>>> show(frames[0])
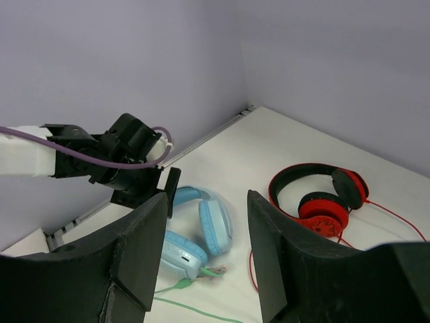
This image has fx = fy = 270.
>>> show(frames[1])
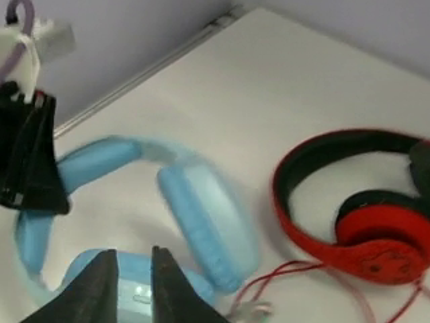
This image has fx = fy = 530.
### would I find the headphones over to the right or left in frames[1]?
Right.

